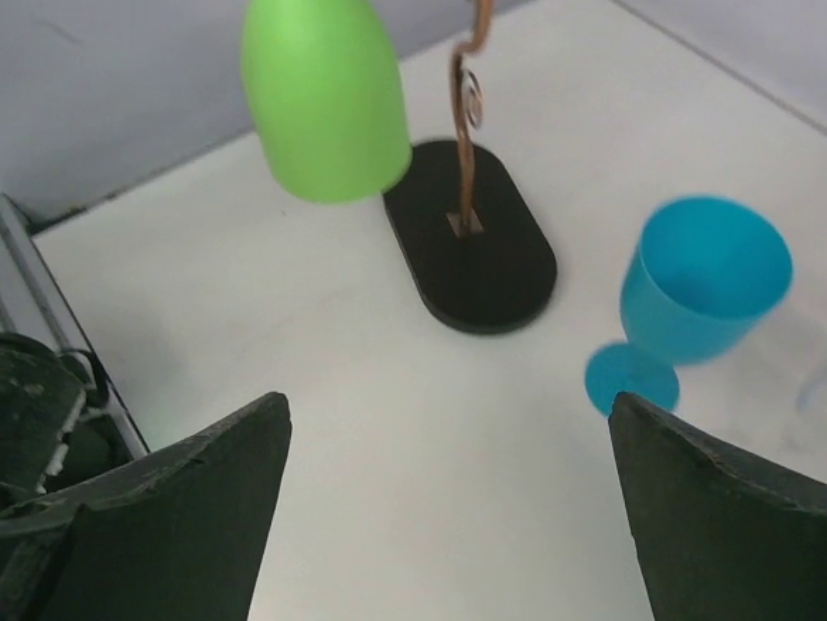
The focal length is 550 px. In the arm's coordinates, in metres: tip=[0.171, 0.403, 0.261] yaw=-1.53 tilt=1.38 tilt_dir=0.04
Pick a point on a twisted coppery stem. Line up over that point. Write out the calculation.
Twisted coppery stem: at (462, 84)
Where the gripper would land: (449, 541)
Error right in the picture ≈ 0.008 m
Error up in the picture ≈ 0.294 m
Picture right, in the arm's axes = (cos(yaw), sin(yaw)) = (cos(-1.53), sin(-1.53)) = (0.041, -0.999)
Picture up, in the arm's axes = (-sin(yaw), cos(yaw)) = (0.999, 0.041)
Move = error right * picture right + error up * picture up = 0.008 * (0.041, -0.999) + 0.294 * (0.999, 0.041) = (0.294, 0.004) m
Goal = tip + move = (0.171, 0.403) + (0.294, 0.004) = (0.465, 0.407) m
Length of the move = sqrt(0.294^2 + 0.004^2) = 0.294 m
Lined up before the move (within 0.02 m)? 0.294 >= 0.02, so no
